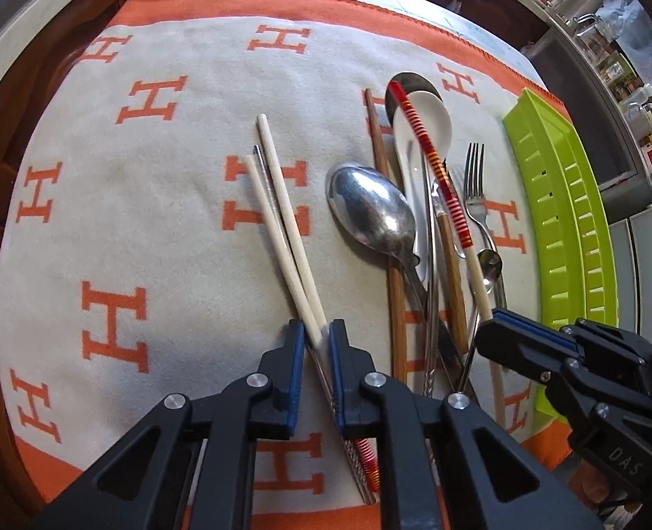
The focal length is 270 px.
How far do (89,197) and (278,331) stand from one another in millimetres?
135

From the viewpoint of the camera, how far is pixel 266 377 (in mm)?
81

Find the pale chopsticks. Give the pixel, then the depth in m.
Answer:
(279, 222), 0.133 m

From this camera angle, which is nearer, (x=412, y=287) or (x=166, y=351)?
(x=166, y=351)

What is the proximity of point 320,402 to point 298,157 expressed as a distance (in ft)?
0.42

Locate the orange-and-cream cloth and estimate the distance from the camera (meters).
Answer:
(116,222), 0.113 meters

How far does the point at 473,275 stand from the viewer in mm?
103

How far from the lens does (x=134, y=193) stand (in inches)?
4.65

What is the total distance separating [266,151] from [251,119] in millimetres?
26

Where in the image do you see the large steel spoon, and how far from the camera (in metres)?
(370, 214), 0.135 metres

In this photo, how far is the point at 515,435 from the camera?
5.67 inches

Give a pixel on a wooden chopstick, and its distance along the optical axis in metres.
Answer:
(379, 151), 0.152 metres

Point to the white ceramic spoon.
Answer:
(426, 121)

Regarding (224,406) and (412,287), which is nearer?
(224,406)

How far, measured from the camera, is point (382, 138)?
0.16 meters

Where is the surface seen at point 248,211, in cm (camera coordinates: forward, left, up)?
(13.1, 3.9, 2.7)

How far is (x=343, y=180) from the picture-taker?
0.461 ft

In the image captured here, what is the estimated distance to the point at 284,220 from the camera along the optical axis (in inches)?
5.25

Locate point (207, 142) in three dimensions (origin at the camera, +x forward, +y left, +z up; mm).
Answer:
(132, 67, 69)

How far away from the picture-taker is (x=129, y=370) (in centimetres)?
10.3

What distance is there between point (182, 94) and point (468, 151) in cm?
20.1

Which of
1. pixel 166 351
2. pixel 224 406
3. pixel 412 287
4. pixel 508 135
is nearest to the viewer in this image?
pixel 224 406
